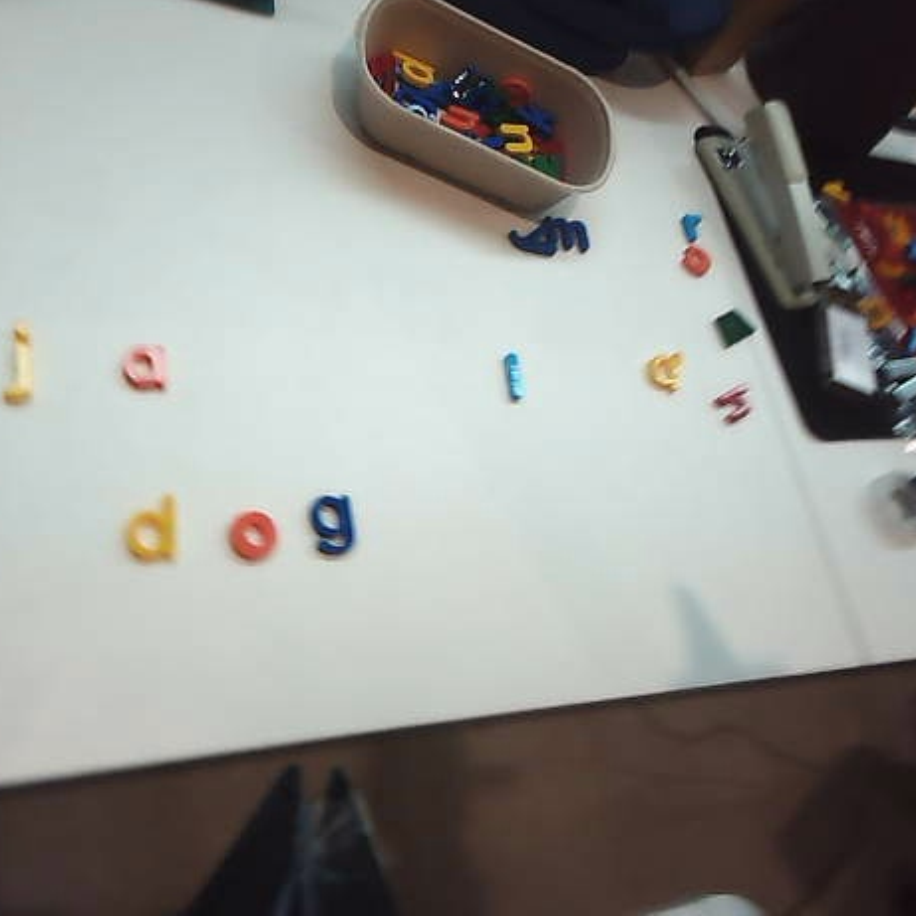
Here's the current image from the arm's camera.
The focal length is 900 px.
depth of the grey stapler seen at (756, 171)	70.7 cm
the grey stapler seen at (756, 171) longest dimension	14.3 cm
